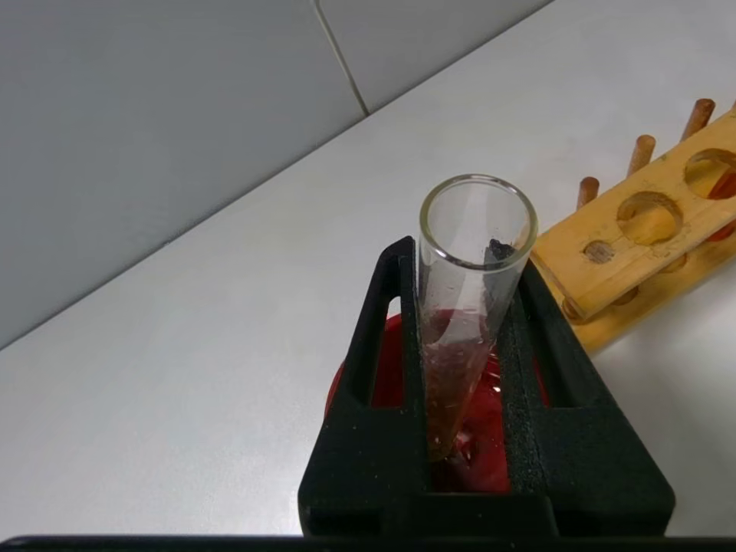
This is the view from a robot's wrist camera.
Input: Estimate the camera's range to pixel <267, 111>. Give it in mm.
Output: Depth: 308 mm.
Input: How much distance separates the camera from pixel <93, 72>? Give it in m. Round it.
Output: Maybe 0.25 m.
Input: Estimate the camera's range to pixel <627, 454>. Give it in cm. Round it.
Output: Estimated at 7 cm.
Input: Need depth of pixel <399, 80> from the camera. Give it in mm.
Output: The depth is 332 mm.
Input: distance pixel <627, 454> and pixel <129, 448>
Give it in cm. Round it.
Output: Close to 30 cm.
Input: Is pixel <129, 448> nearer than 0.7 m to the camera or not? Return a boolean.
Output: True
